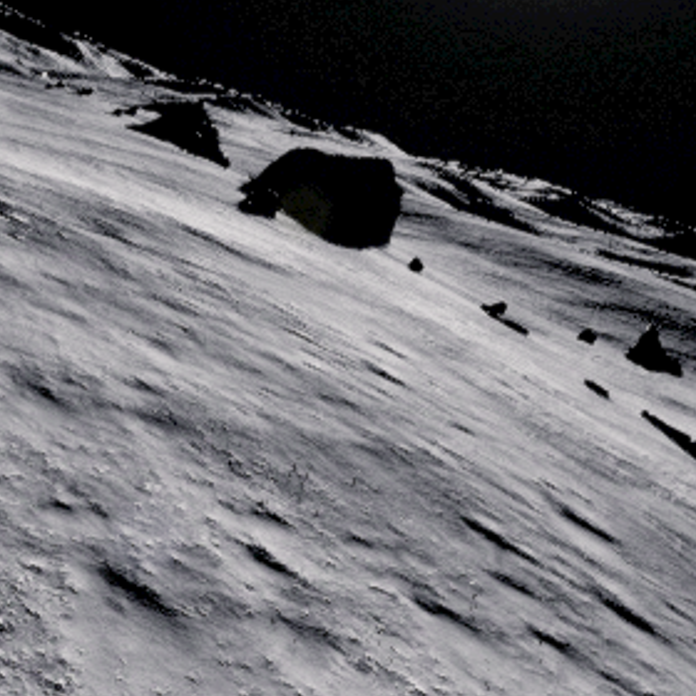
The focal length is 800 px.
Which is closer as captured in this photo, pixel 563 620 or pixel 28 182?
pixel 563 620

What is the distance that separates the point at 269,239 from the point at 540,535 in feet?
83.2

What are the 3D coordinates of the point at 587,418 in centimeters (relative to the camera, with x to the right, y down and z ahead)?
(763, 234, 2737)

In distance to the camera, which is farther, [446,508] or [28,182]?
[28,182]

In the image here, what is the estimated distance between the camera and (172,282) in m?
19.1

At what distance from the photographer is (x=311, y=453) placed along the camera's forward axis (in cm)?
1220

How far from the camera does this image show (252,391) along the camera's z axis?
1380 cm

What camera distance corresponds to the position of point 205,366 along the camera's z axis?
1410 cm

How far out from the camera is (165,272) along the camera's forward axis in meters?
19.8

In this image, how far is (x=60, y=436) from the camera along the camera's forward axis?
9160mm

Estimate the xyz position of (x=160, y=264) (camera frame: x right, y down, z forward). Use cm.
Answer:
(-497, -217, 2034)

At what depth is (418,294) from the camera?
139 ft

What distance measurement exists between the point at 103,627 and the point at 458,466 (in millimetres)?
9239

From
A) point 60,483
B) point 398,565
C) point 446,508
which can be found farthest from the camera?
point 446,508

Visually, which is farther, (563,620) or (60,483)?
(563,620)

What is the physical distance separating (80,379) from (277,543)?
397 cm

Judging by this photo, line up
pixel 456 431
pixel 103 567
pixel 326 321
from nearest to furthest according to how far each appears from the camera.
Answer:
pixel 103 567, pixel 456 431, pixel 326 321

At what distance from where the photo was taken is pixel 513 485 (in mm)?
15360

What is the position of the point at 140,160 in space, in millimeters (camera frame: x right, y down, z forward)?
(-14608, -13065, 54050)

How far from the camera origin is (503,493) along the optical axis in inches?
577

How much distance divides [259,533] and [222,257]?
1694 centimetres

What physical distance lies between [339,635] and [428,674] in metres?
1.00

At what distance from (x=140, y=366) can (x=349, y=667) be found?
6685 mm
